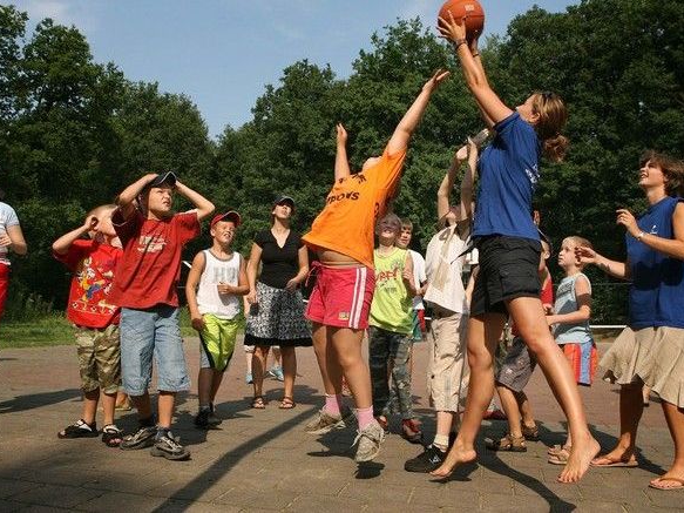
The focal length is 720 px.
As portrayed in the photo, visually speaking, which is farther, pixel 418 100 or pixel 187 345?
pixel 187 345

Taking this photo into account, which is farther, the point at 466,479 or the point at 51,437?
the point at 51,437

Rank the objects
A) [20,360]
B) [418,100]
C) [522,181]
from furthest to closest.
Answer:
[20,360] → [418,100] → [522,181]

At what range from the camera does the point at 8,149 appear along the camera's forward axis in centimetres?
3591

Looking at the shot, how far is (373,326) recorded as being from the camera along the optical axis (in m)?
6.27

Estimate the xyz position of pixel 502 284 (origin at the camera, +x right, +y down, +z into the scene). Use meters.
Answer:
(0.88, 0.15, 3.99)

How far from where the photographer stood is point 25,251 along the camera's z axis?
657 cm

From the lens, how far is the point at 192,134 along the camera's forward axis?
56.9m

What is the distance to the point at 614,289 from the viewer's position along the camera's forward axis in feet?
79.1

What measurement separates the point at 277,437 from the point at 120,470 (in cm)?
159

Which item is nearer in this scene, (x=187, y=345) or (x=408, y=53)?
(x=187, y=345)

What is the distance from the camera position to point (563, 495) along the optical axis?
14.1 feet

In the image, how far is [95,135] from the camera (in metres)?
41.7

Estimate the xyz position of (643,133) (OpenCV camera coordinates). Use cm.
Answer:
(1345, -550, 3244)

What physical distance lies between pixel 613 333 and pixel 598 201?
11.7 metres

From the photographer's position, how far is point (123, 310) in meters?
5.30

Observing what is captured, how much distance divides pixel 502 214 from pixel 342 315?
1235 millimetres

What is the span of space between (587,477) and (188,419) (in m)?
3.67

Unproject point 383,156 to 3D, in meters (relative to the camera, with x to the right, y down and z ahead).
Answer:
(0.29, -0.70, 5.09)

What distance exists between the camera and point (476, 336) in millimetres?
4385

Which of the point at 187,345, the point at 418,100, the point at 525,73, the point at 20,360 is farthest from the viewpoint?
the point at 525,73

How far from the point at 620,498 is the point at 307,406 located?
4188mm

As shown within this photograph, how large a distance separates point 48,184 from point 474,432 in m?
40.0
